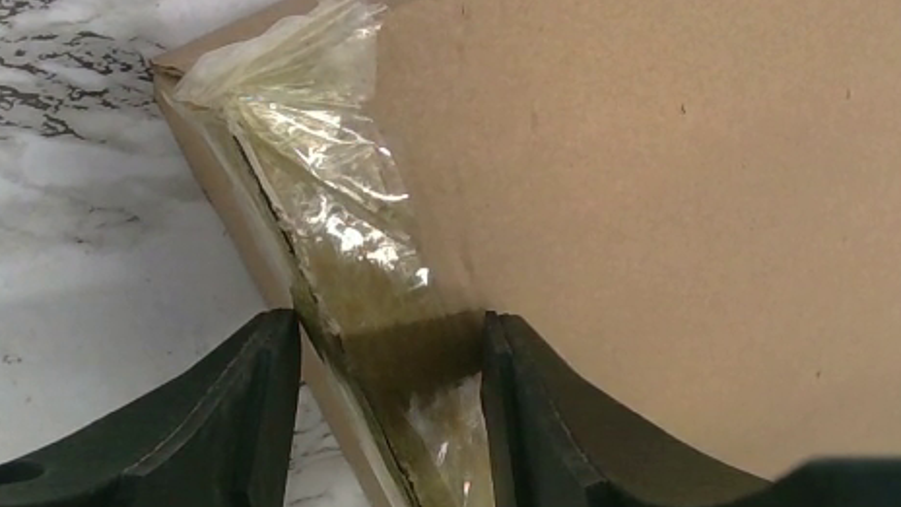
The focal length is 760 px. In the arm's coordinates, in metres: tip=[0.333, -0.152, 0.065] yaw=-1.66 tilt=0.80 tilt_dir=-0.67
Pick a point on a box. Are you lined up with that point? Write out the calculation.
Box: pixel (653, 107)
Going straight down, the gripper lands at: (389, 331)
Offset right in the picture ≈ 0.054 m
Offset up in the picture ≈ 0.042 m
Picture right, in the arm's axes = (cos(yaw), sin(yaw)) = (cos(-1.66), sin(-1.66)) = (-0.089, -0.996)
Picture up, in the arm's axes = (-sin(yaw), cos(yaw)) = (0.996, -0.089)
Move = offset right * picture right + offset up * picture up = 0.054 * (-0.089, -0.996) + 0.042 * (0.996, -0.089) = (0.037, -0.058) m
New position = tip + move = (0.333, -0.152) + (0.037, -0.058) = (0.370, -0.210) m
Length of the move = sqrt(0.037^2 + (-0.058)^2) = 0.069 m
Lined up (within 0.02 m)? 0.069 >= 0.02, so no
